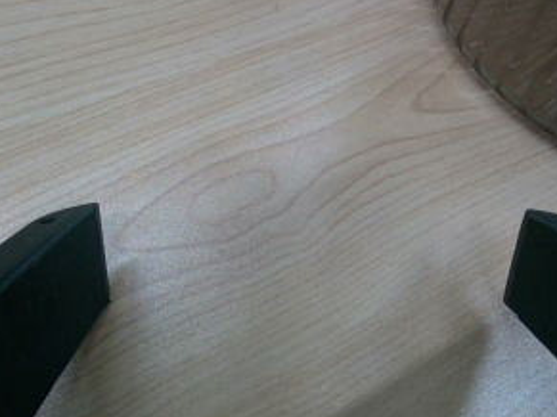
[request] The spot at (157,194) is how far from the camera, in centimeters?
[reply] 10.8 cm
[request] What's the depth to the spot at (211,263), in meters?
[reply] 0.101 m
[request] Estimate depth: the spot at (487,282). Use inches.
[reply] 4.2 in
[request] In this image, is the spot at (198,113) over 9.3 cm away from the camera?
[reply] yes
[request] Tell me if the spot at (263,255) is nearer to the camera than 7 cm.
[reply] no
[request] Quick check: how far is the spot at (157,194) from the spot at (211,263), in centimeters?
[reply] 2.4 cm
